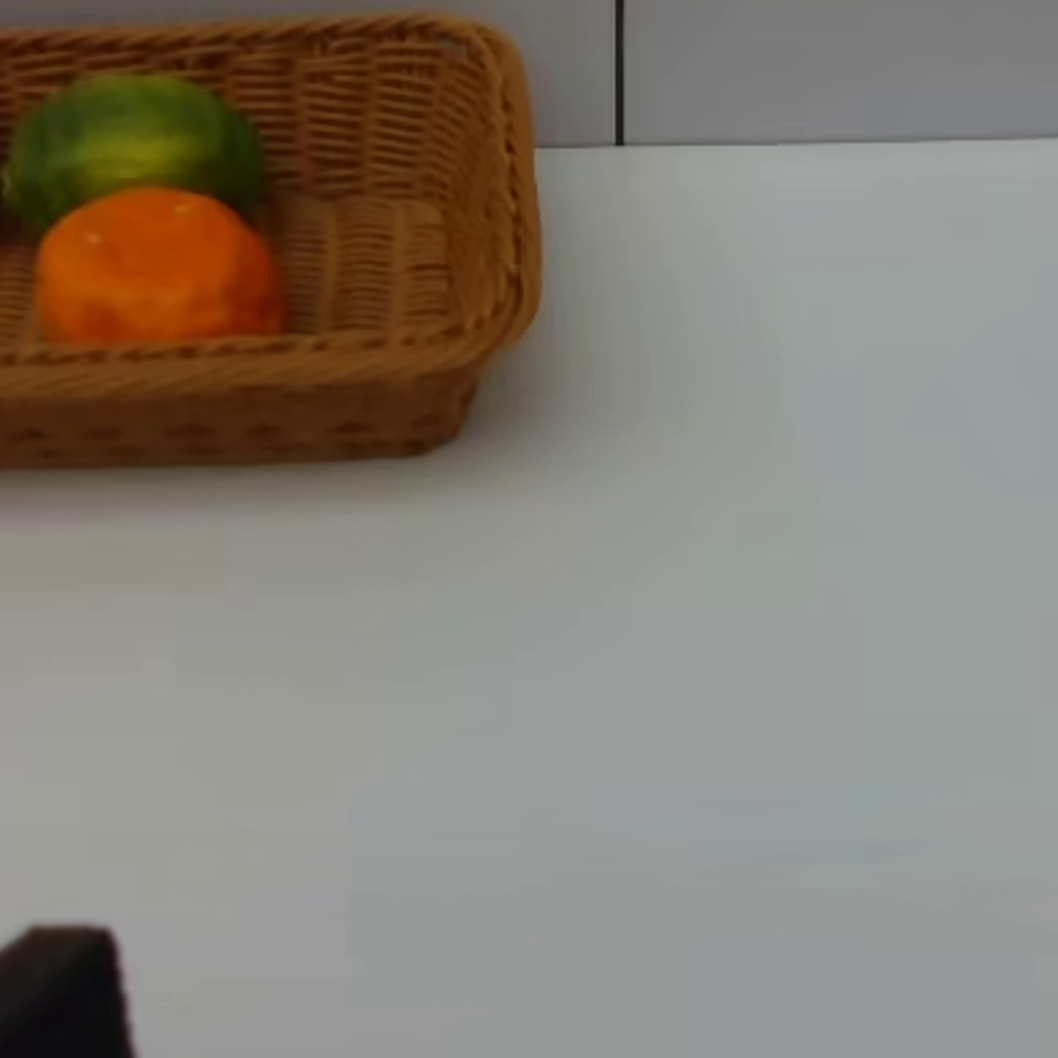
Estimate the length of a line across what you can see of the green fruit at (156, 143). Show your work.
Physical span ≈ 8.1 cm
Edge pixels: (8, 157), (255, 134)
Span in pixels = √((255 - 8)² + (157 - 134)²) = 248 px
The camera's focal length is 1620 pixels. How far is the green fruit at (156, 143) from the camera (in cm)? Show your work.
Depth = focal length × physical span / span in pixels = 1620 × 8.1 / 248 = 52.9 cm
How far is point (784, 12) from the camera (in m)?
0.642
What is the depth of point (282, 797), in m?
0.448
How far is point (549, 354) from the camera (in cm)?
58.5
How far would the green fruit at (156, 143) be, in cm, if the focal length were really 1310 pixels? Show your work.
Depth = focal length × physical span / span in pixels = 1310 × 8.1 / 248 = 42.8 cm
